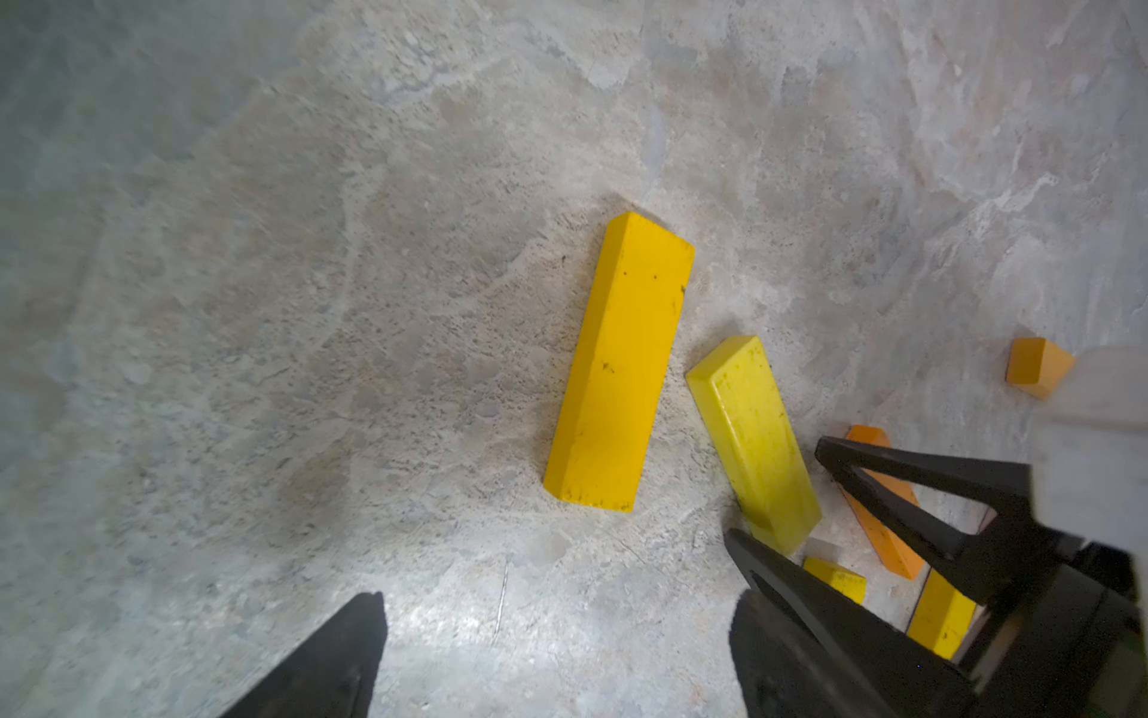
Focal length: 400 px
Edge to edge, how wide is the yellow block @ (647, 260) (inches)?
1.2 inches

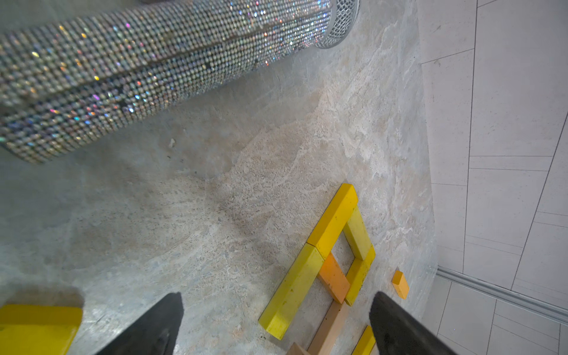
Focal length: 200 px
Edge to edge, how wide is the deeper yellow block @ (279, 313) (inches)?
1.2 inches

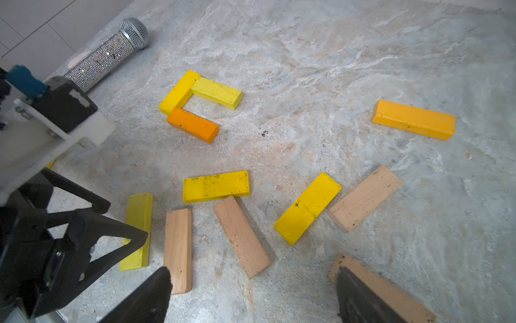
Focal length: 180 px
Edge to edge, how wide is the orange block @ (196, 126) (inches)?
1.2 inches

